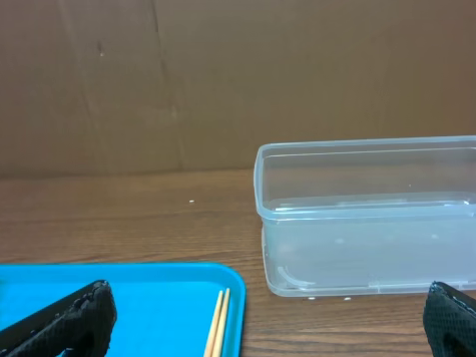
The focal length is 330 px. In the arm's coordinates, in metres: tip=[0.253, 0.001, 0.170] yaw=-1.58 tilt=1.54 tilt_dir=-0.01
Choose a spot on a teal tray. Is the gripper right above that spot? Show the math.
Teal tray: pixel (164, 292)
Spot straight below the gripper: below the image
Offset right in the image ≈ -0.118 m
Offset up in the image ≈ 0.186 m
Image right, in the arm's axes = (cos(yaw), sin(yaw)) = (cos(-1.58), sin(-1.58)) = (-0.009, -1.000)
Image up, in the arm's axes = (-sin(yaw), cos(yaw)) = (1.000, -0.009)
Move = offset right × image right + offset up × image up = -0.118 × (-0.009, -1.000) + 0.186 × (1.000, -0.009) = (0.187, 0.116) m
New position = tip + move = (0.253, 0.001) + (0.187, 0.116) = (0.440, 0.117) m
Length of the move = √(0.187² + 0.116²) = 0.220 m
Lined up (within 0.02 m)? 0.220 ≥ 0.02, so no
